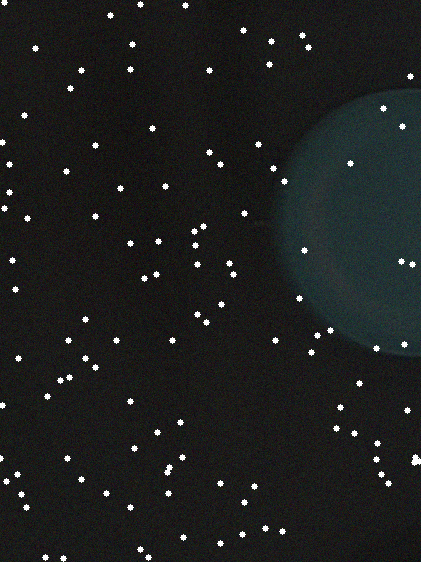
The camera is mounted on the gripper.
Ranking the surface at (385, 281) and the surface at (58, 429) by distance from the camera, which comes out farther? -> The surface at (58, 429)
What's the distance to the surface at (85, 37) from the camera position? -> About 624 millimetres
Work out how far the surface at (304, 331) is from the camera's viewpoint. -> About 606 millimetres
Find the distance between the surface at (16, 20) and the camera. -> About 640 millimetres
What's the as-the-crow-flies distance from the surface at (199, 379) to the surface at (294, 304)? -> About 103 millimetres
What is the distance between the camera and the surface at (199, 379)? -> About 637 millimetres
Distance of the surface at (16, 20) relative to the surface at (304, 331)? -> About 364 millimetres
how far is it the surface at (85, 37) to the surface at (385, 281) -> About 321 millimetres
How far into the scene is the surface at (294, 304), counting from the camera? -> About 605 millimetres
